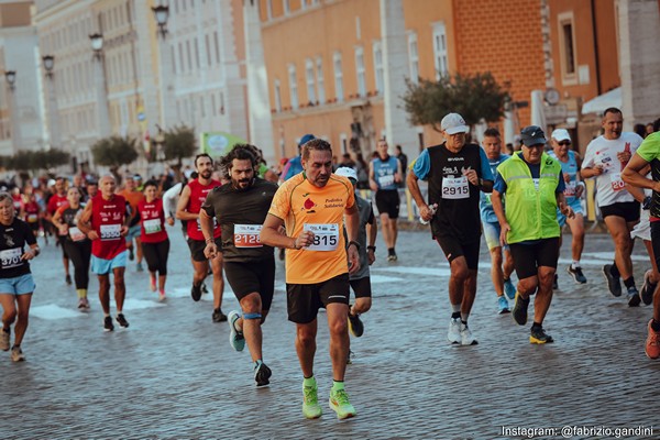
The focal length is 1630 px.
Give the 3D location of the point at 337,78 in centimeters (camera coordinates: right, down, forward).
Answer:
(28, -555, 6388)

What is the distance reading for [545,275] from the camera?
13414 mm

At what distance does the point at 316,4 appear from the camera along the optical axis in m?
65.2

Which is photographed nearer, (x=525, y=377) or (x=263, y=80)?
(x=525, y=377)

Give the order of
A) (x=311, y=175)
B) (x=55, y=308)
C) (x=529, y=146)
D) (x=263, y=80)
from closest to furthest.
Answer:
(x=311, y=175)
(x=529, y=146)
(x=55, y=308)
(x=263, y=80)

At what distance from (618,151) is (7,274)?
6.28 m

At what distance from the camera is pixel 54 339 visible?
18.7 metres

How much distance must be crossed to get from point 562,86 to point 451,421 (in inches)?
1488

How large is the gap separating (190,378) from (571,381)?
3.75 m

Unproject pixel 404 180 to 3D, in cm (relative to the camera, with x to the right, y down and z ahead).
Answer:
(187, -98, 4091)

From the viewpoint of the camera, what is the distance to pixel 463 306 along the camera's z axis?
46.0 ft

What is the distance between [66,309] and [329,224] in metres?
12.7

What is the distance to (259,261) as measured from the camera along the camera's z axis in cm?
1338

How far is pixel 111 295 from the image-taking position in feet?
83.1

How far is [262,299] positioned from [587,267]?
8.30m

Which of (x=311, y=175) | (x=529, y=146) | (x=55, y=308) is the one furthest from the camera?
(x=55, y=308)

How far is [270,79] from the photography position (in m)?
74.8

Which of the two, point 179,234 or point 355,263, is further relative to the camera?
point 179,234

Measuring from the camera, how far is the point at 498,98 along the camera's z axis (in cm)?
4344

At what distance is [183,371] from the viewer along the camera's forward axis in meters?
14.4

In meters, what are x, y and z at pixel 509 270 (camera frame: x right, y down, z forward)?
(1.89, 0.53, 17.09)

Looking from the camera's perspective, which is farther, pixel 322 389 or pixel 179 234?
pixel 179 234

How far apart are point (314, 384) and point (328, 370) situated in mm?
2317
